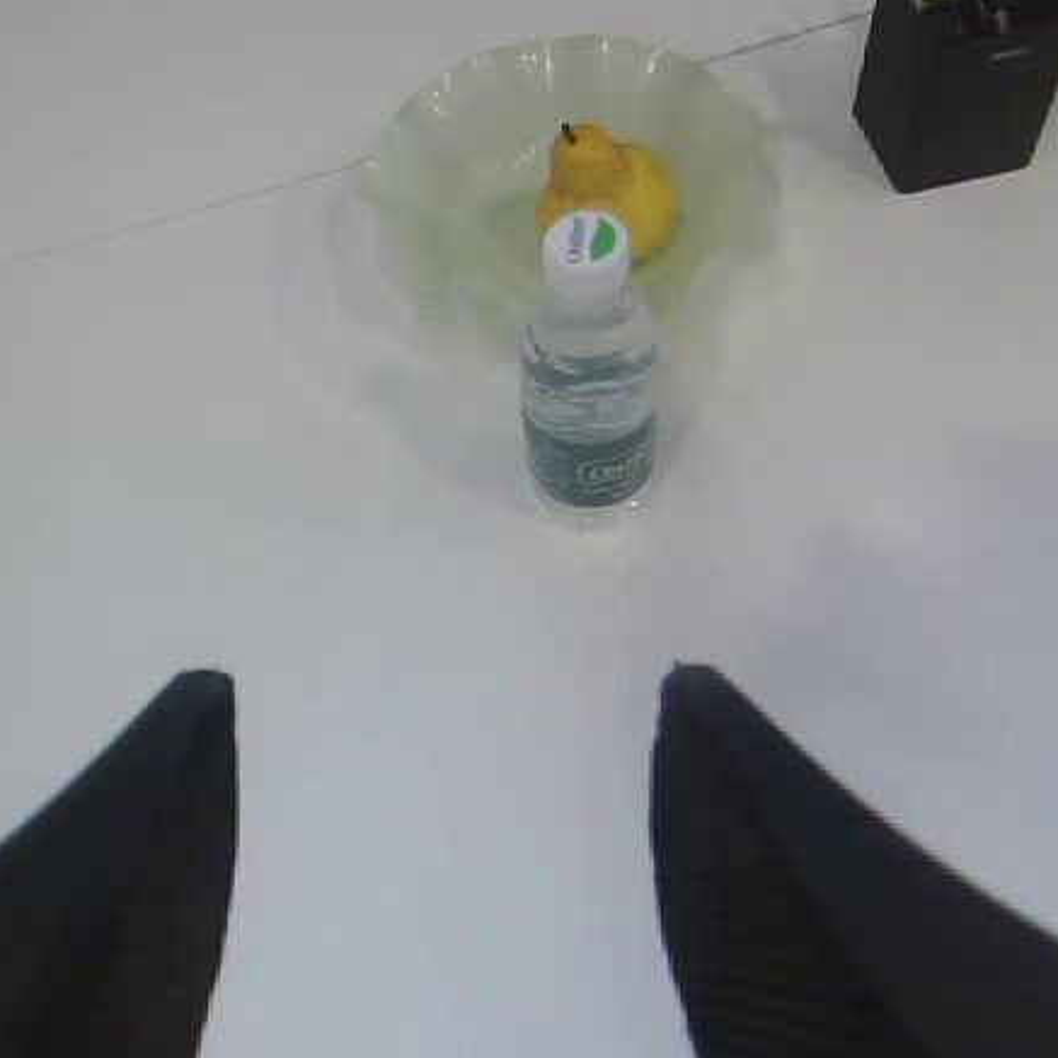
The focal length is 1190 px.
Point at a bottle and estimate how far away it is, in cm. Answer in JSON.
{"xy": [589, 352], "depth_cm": 46.3}
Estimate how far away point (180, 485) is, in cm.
62.2
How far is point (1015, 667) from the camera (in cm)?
50.8
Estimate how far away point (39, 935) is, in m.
0.073
